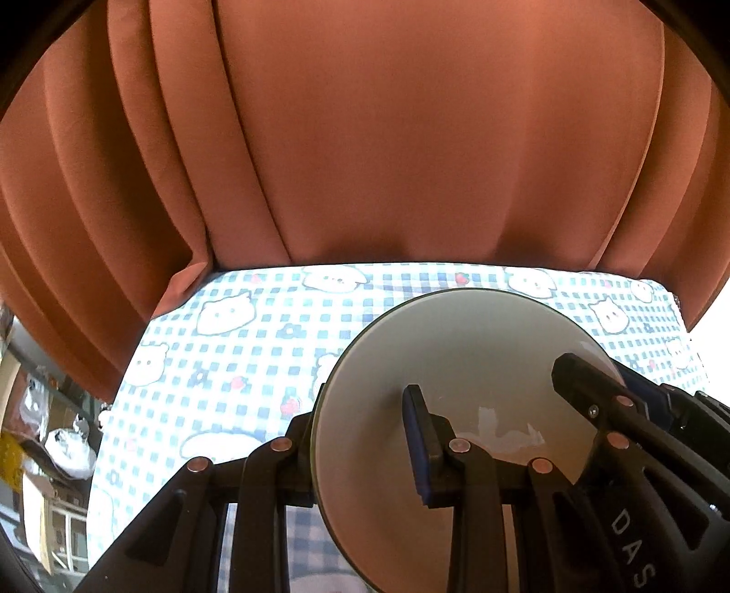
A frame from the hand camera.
Which one is more in the foreground, the spot at x=480, y=367 or the spot at x=312, y=364?
The spot at x=480, y=367.
Which one is more in the foreground, the spot at x=493, y=276 or the spot at x=349, y=485?
The spot at x=349, y=485.
Which one is more in the foreground, the spot at x=397, y=539 or the spot at x=357, y=144?
The spot at x=397, y=539.
Estimate how far the spot at x=493, y=276 lies from the spot at x=349, y=485 in the physical scene. Answer in meters.
Approximately 0.433 m.
depth of the spot at x=513, y=286
Answer in meters.
Approximately 0.426 m.
